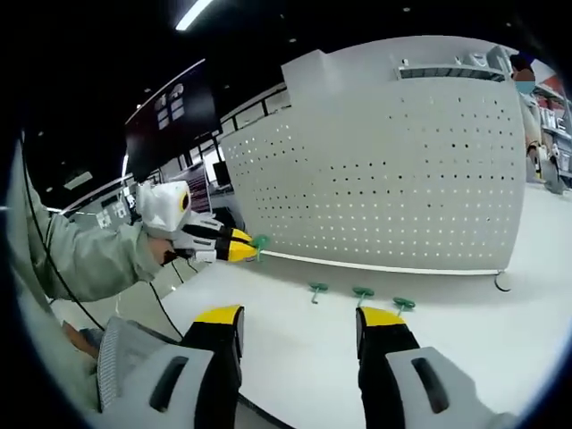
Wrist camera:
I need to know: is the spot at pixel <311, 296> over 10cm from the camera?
Yes.
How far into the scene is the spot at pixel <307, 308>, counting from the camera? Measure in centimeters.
Approx. 33.6cm.
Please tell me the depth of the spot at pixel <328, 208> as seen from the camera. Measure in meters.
Approx. 0.392m.
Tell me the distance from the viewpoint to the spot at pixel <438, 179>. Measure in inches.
Approx. 9.6in.
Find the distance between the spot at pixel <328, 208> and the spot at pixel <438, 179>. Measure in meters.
Approx. 0.228m.
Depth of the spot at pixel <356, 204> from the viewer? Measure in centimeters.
Approx. 35.3cm.
